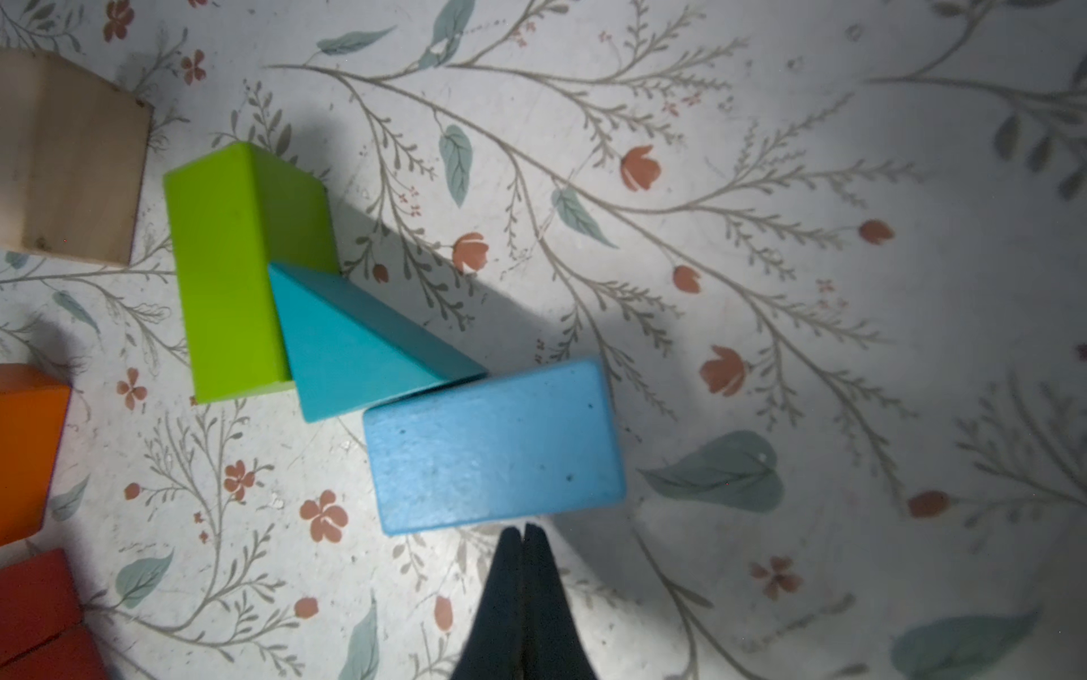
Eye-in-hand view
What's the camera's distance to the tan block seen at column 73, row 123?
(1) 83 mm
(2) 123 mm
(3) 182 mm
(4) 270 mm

(2) 123 mm

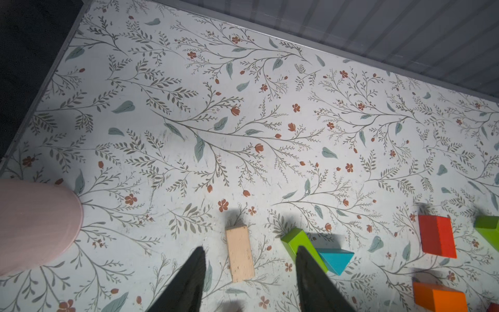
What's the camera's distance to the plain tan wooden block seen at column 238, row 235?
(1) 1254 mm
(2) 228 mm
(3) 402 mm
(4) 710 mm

(2) 228 mm

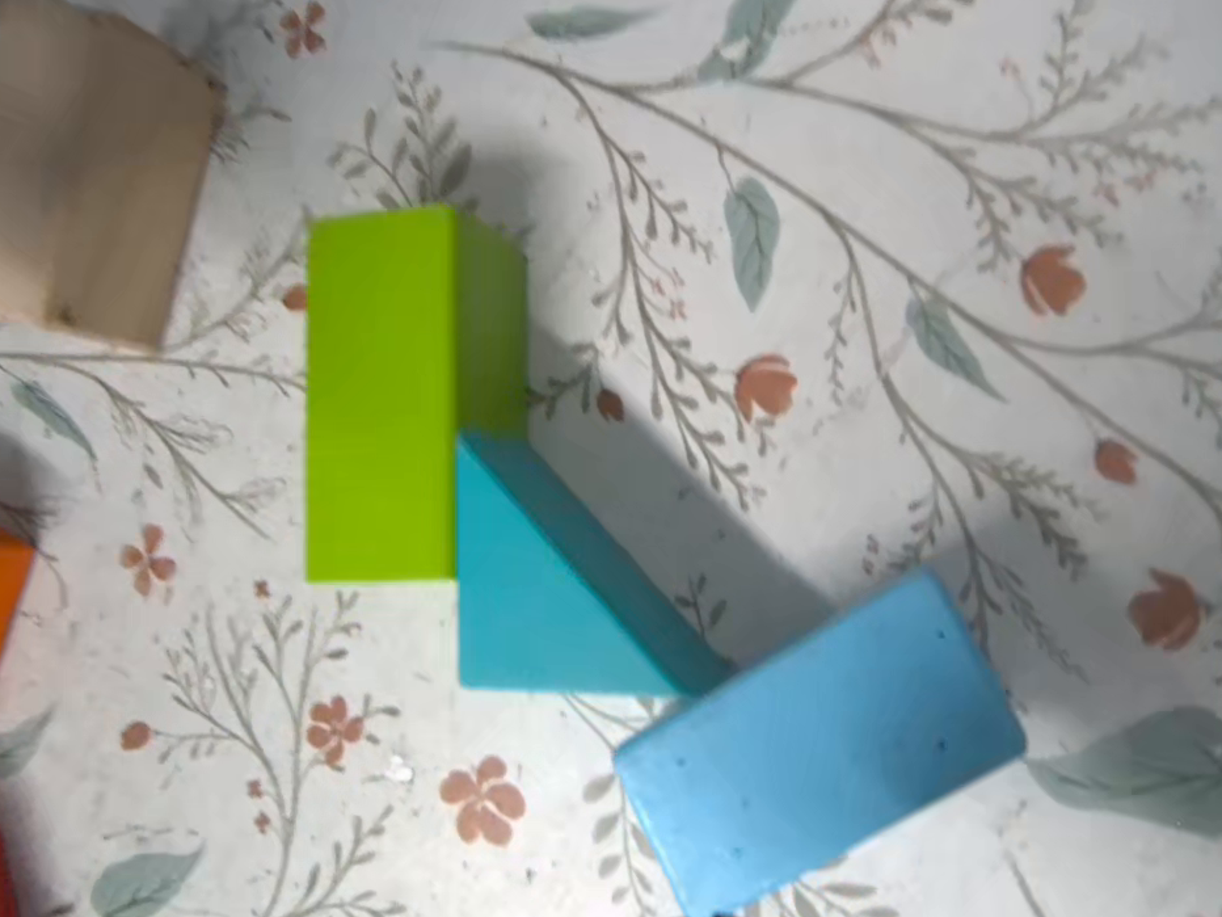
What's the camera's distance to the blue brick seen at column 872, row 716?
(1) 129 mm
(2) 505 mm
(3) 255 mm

(1) 129 mm

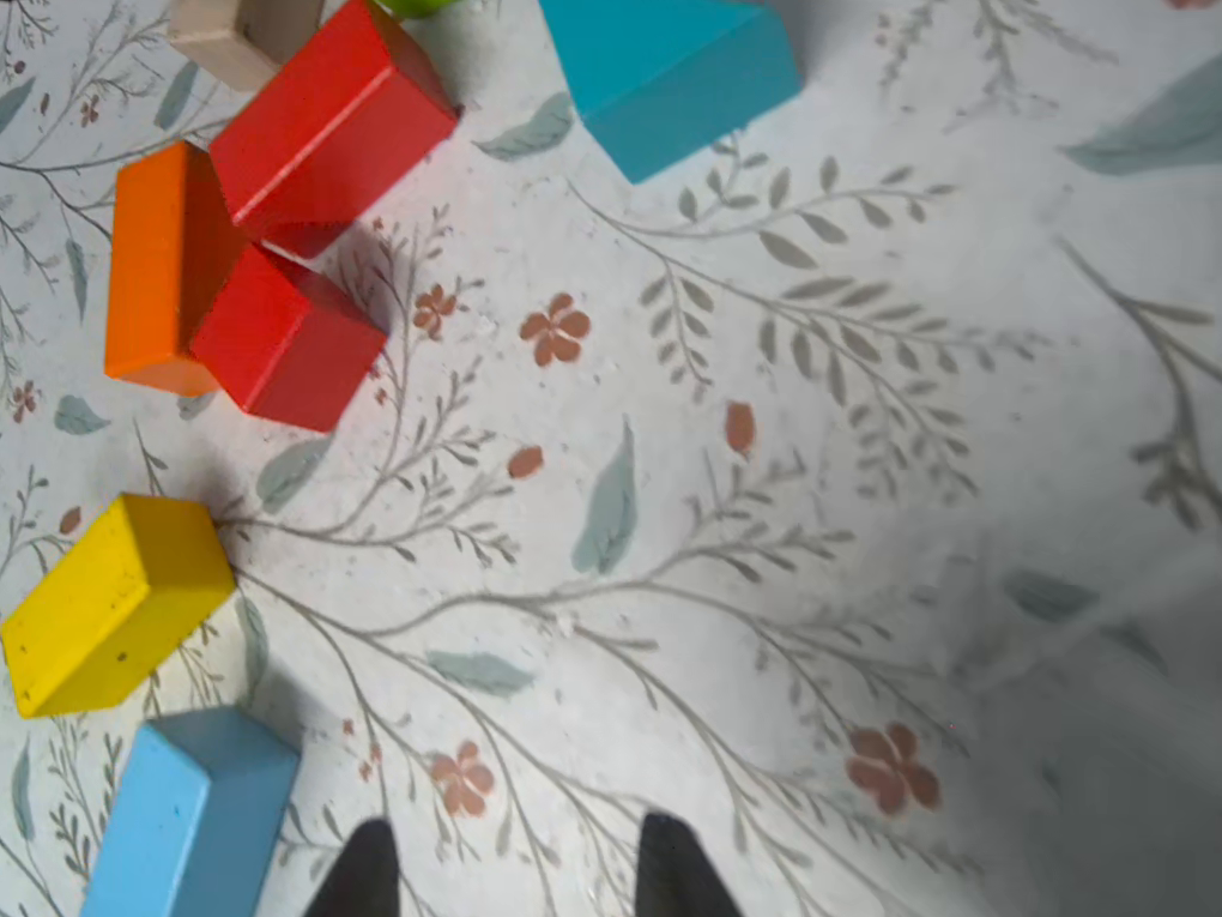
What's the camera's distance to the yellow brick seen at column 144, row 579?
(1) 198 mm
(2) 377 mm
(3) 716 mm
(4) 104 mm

(1) 198 mm

